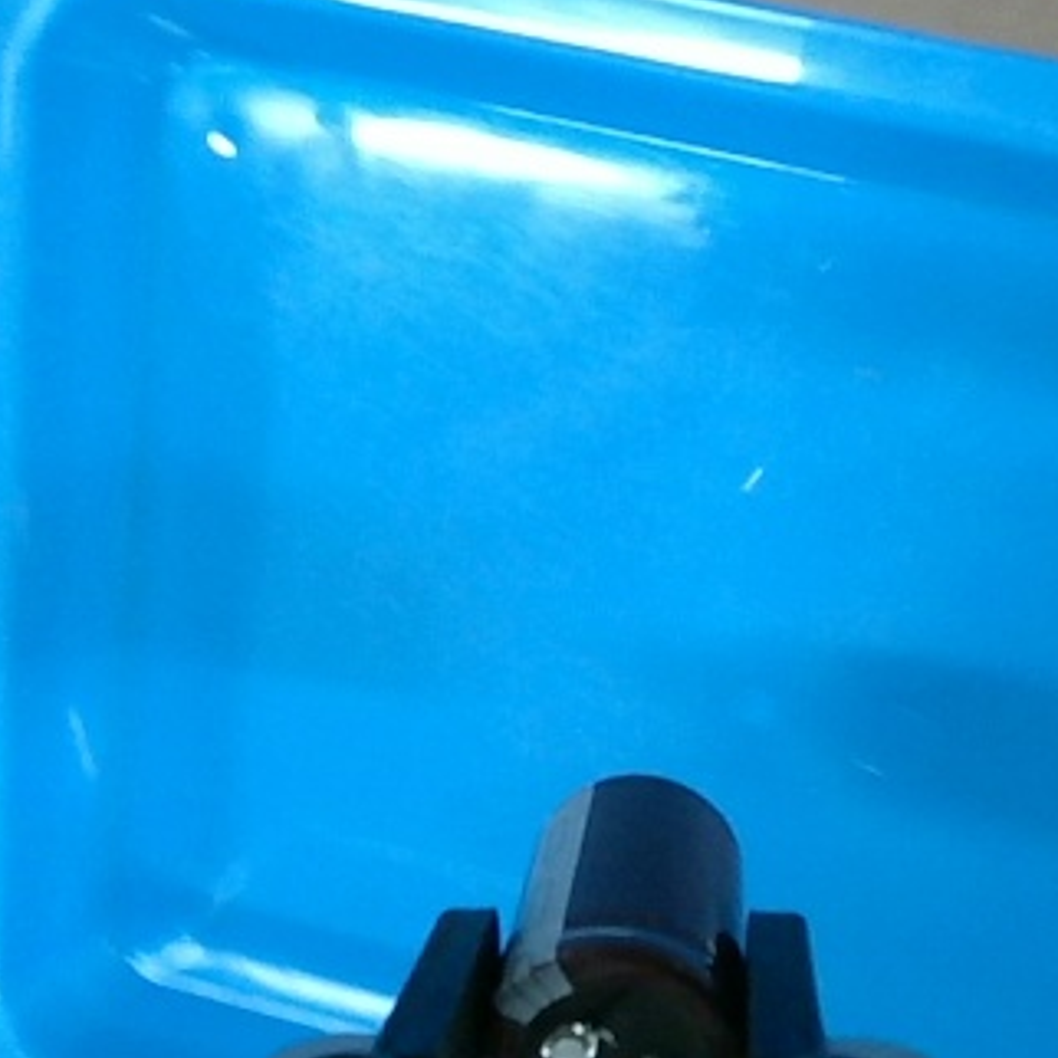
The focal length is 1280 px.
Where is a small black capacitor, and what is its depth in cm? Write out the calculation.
Location: (619, 980)
Opposite edges: (501, 977), (744, 977)
Size in pixels = 744 − 501 = 243 px
Physical size ≈ 2.6 cm
Distance = focal length × physical size / size in pixels = 1280 × 2.6 / 243 = 13.7 cm
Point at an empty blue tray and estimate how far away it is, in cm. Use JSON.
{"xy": [885, 504], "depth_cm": 25.2}
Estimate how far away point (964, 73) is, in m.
0.196
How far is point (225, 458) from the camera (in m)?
0.266
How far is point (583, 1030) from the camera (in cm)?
13.3
